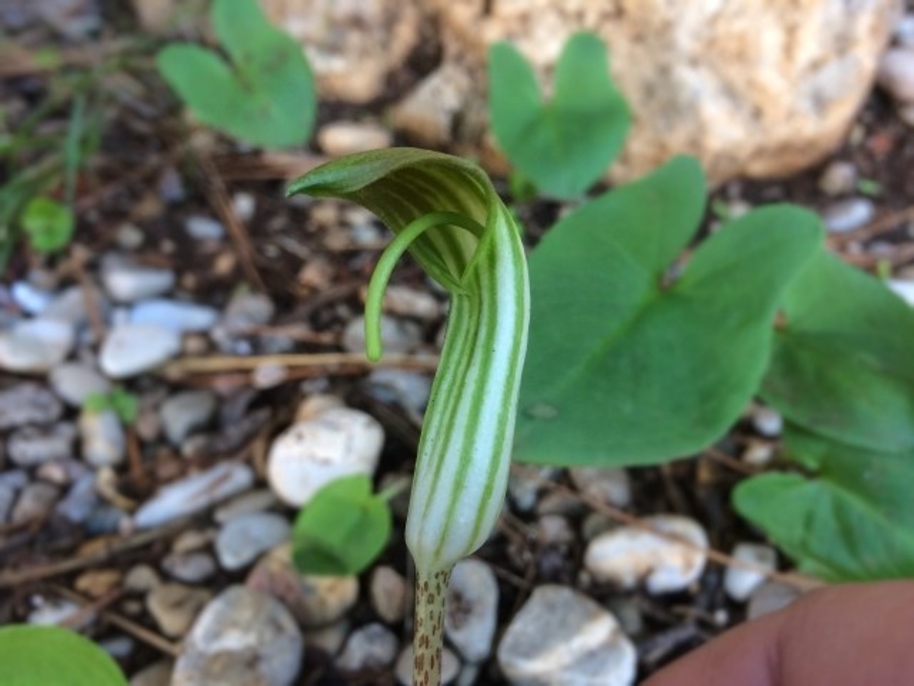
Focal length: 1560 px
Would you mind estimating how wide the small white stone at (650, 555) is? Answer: Probably around 1.8cm.
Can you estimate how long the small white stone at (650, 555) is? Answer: It measures roughly 2.9cm.
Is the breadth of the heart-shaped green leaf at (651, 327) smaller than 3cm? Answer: No
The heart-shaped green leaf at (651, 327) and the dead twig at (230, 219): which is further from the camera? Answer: The dead twig is more distant.
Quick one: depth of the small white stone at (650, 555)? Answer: About 37.5cm from the camera.
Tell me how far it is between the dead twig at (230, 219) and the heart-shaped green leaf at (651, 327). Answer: My estimate is 15.9cm.
